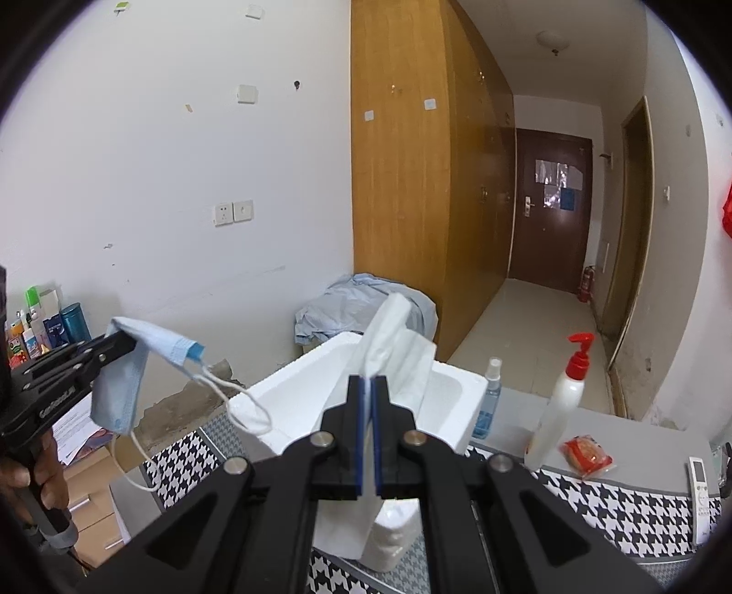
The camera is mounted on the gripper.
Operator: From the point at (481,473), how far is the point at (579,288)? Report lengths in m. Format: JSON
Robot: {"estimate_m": 3.88}
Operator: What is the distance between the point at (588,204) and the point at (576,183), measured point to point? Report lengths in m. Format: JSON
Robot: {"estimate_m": 0.29}
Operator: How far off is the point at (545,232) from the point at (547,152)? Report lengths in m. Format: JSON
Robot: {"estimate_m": 1.07}
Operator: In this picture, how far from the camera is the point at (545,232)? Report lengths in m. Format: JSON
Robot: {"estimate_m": 2.95}
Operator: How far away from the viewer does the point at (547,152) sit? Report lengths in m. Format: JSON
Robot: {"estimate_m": 2.53}
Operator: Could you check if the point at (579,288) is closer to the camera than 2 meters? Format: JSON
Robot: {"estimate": false}
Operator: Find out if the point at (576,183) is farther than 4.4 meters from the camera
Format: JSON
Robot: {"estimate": false}
